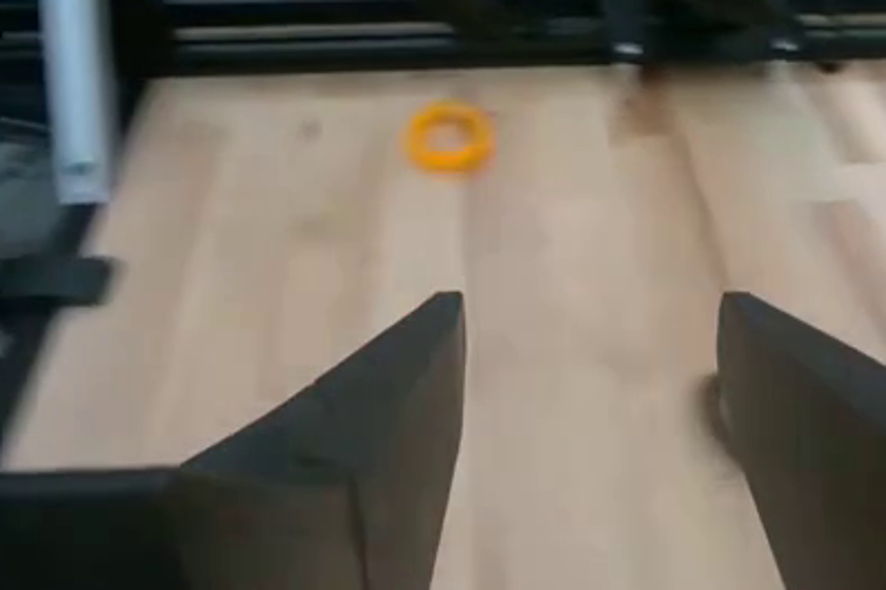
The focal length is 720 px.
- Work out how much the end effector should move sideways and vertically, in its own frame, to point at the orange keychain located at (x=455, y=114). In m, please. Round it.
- left 0.06 meters, then down 0.05 meters
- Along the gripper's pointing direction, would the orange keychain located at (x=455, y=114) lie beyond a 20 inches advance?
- no
